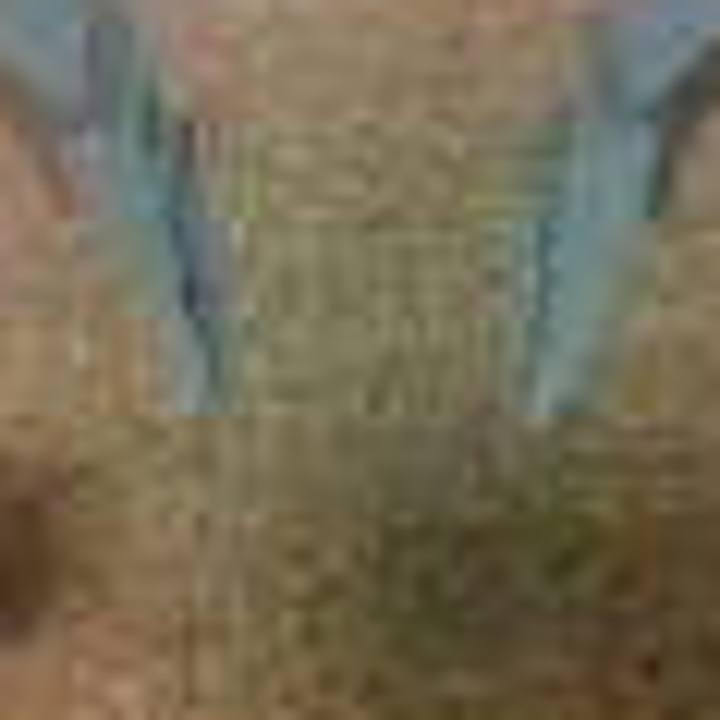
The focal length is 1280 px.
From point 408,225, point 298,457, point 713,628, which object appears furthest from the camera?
point 408,225

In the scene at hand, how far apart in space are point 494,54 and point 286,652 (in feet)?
0.528

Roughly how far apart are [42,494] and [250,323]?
2.18 inches

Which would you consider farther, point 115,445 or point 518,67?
point 518,67

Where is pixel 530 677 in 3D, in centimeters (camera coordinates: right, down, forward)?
(3.0, 5.5, 22.2)

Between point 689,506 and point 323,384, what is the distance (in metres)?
0.076

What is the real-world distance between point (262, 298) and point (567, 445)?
74mm

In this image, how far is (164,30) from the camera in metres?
0.337

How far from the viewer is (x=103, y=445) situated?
0.259 m

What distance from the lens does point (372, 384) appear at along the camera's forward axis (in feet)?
0.859

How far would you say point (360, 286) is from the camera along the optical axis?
0.910ft

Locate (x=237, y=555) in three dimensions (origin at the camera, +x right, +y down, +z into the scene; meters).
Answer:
(-0.023, 0.037, 0.241)

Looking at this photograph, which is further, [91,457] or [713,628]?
[91,457]

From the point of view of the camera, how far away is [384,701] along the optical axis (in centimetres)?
22.2

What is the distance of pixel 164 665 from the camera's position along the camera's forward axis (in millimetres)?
229

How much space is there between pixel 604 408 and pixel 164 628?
94 millimetres

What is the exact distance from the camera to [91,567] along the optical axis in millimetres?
243

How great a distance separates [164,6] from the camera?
342 mm

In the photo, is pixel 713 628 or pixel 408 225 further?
pixel 408 225

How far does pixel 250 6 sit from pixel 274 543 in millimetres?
160

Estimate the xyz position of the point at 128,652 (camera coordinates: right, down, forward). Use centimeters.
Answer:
(-4.1, 5.2, 23.1)

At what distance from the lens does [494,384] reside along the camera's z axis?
0.258 meters

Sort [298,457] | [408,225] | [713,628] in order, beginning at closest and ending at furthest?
[713,628]
[298,457]
[408,225]
